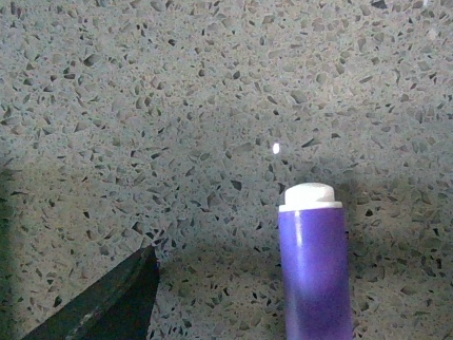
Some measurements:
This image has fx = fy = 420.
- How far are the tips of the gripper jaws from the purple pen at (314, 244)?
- 0.011 m
